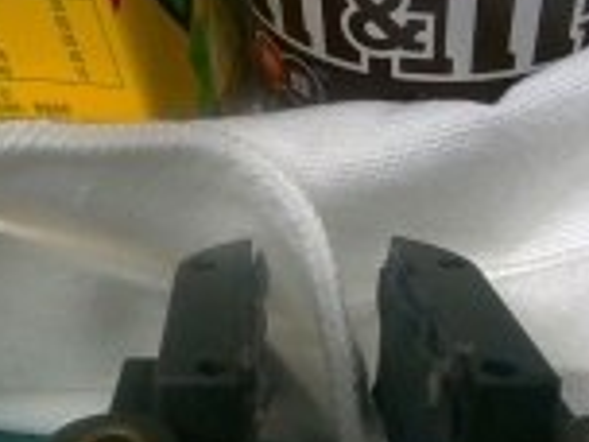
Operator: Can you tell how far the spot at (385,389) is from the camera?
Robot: about 9.1 centimeters
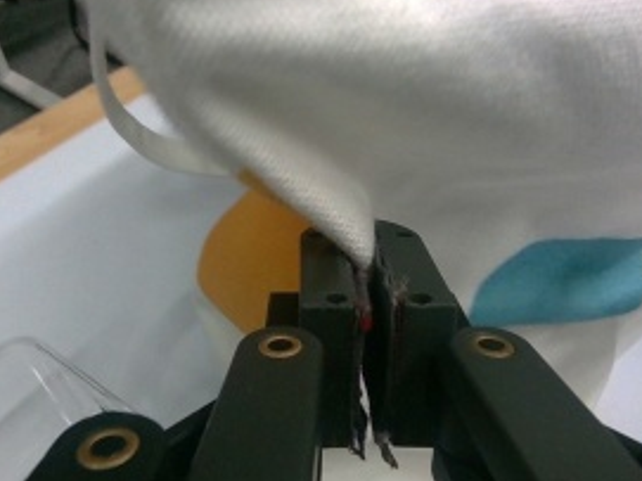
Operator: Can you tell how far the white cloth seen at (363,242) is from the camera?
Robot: about 9.9 centimeters
